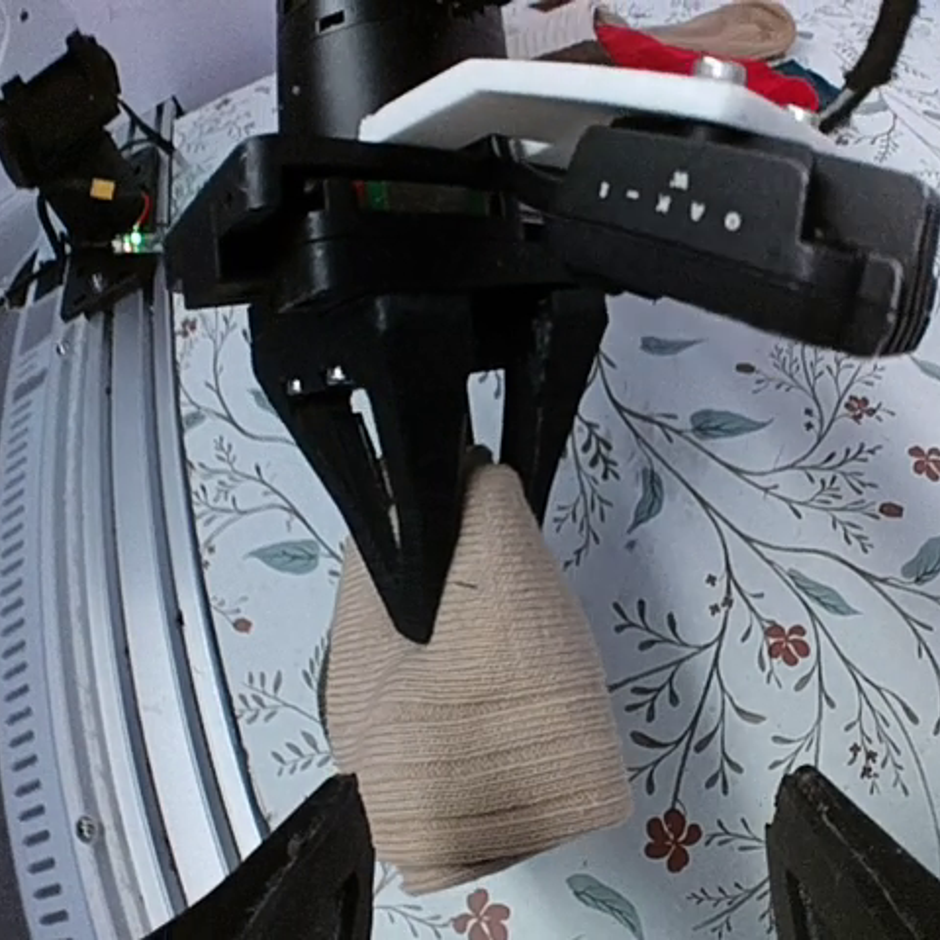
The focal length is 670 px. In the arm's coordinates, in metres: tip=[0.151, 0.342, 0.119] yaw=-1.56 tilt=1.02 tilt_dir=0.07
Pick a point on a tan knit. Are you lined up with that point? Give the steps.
Tan knit: at (474, 735)
Where the gripper would land if lowered straight down: (585, 814)
Error right in the image ≈ -0.021 m
Error up in the image ≈ 0.016 m
Image right, in the arm's axes = (cos(yaw), sin(yaw)) = (cos(-1.56), sin(-1.56)) = (0.011, -1.000)
Image up, in the arm's axes = (-sin(yaw), cos(yaw)) = (1.000, 0.011)
Move = error right * image right + error up * image up = -0.021 * (0.011, -1.000) + 0.016 * (1.000, 0.011) = (0.016, 0.021) m
New position = tip + move = (0.151, 0.342) + (0.016, 0.021) = (0.167, 0.363) m
Distance to move = sqrt(0.016^2 + 0.021^2) = 0.026 m
Lined up (within 0.02 m)? 0.026 >= 0.02, so no
